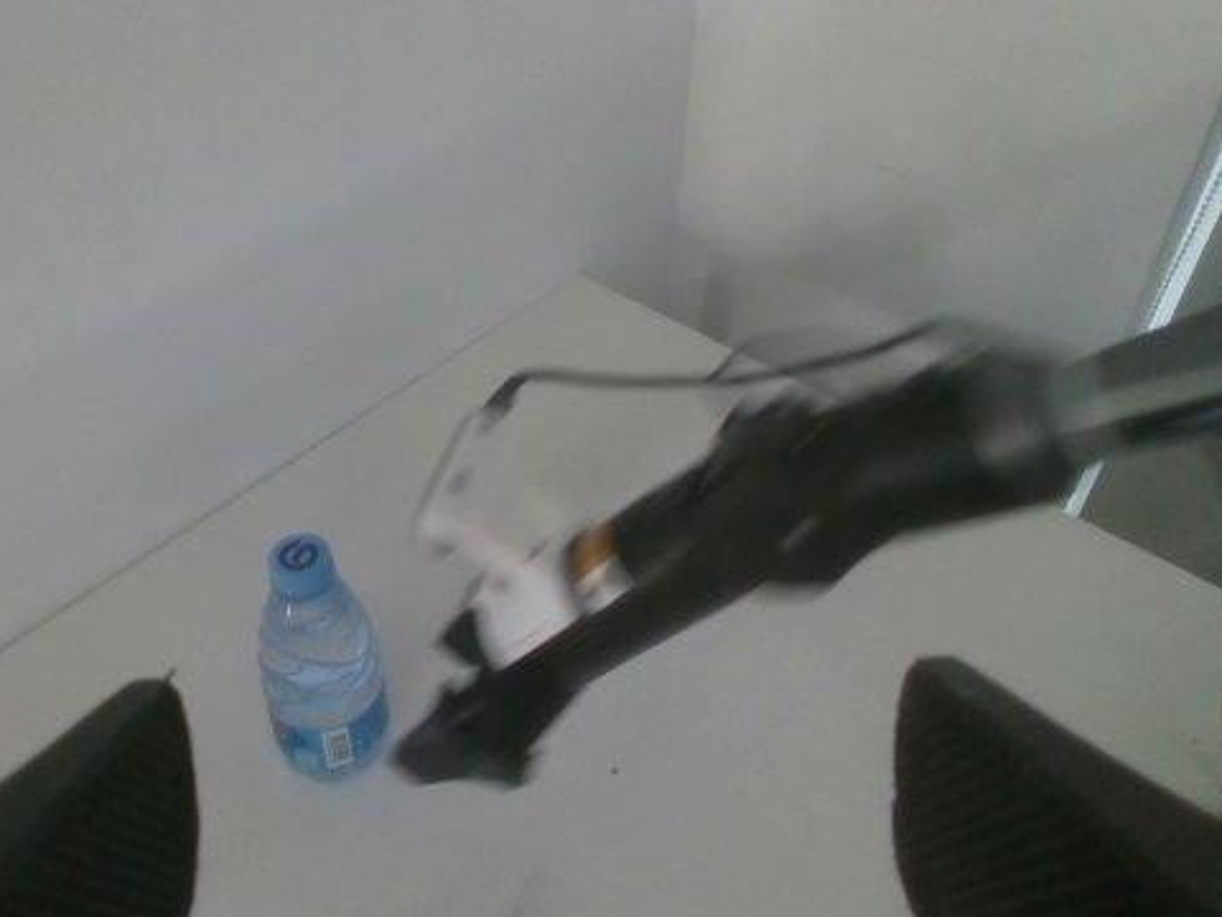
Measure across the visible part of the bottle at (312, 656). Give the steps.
Real size ≈ 6.1 cm
Edges: (260, 664), (378, 648)
Size in the image = √((378 − 260)² + (664 − 648)²) = 119 px
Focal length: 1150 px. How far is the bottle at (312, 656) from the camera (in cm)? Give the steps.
Depth = focal length × real size ÷ size in the image = 1150 × 6.1 ÷ 119 = 58.9 cm
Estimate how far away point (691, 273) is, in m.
1.114
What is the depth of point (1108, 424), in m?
0.357
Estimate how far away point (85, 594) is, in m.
0.782
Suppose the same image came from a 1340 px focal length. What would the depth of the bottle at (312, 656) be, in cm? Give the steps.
Depth = focal length × real size ÷ size in the image = 1340 × 6.1 ÷ 119 = 68.7 cm
